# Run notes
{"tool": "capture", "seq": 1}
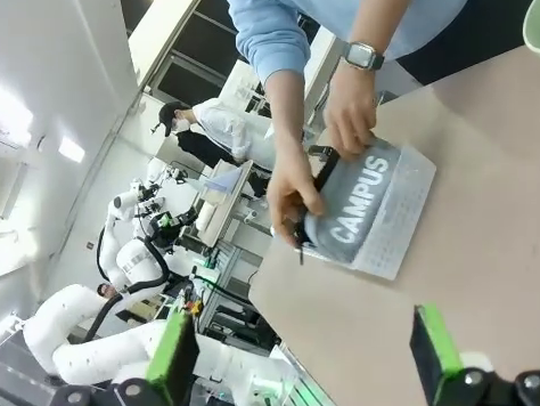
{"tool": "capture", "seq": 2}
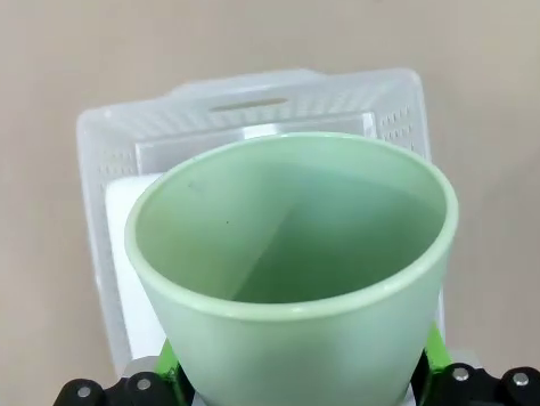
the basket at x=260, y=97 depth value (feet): 0.8
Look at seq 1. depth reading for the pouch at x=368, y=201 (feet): 1.9
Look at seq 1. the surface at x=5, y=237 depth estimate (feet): 11.6
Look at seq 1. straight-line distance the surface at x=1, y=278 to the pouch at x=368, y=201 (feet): 14.7
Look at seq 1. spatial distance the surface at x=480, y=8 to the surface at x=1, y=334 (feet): 17.1
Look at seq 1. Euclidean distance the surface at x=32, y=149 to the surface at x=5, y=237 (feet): 3.1
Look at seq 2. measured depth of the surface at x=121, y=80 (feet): 1.0
